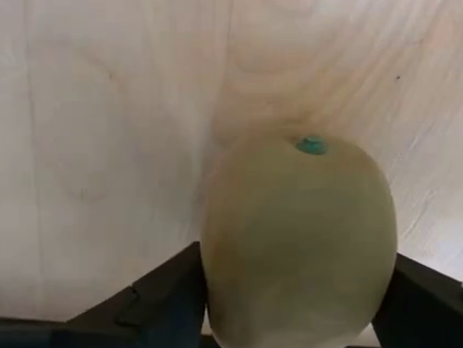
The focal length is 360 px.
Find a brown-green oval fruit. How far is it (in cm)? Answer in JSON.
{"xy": [300, 229], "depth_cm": 7.6}
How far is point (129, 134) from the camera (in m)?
0.099
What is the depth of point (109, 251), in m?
0.122
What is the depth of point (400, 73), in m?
0.096
